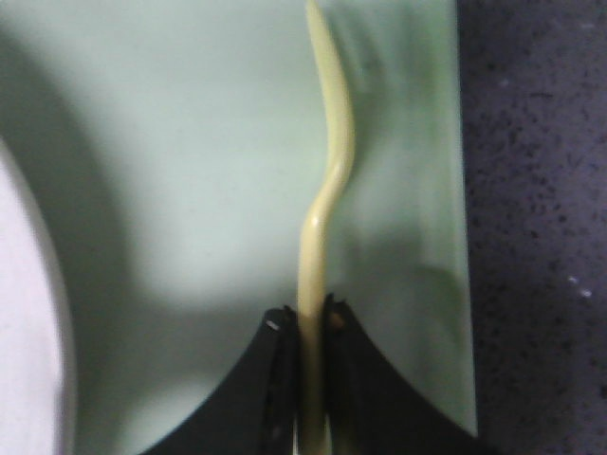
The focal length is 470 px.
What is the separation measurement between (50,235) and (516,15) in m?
0.144

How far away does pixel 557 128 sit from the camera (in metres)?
0.130

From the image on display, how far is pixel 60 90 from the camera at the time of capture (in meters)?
0.133

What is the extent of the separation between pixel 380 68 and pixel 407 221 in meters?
0.043

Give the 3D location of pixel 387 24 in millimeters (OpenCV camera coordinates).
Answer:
(24, -53, 129)

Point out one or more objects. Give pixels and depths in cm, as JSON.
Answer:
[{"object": "fork", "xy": [338, 169], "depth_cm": 12.6}, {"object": "tray", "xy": [208, 142], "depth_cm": 13.1}]

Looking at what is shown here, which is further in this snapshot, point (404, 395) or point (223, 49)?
point (223, 49)

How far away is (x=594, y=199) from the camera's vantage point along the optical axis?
13.0 centimetres

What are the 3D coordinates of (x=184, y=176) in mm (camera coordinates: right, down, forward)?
(-33, -11, 131)

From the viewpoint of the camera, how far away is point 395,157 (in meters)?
0.129

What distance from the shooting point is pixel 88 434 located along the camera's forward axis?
0.131 metres

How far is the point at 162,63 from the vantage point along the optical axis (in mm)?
132

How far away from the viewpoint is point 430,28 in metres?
0.125

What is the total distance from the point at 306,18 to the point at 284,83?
1.9 cm

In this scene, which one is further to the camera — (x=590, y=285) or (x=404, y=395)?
(x=590, y=285)

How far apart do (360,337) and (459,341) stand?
4.5 cm

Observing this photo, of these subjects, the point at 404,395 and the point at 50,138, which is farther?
the point at 50,138

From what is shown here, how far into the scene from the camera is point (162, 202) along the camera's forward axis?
131mm
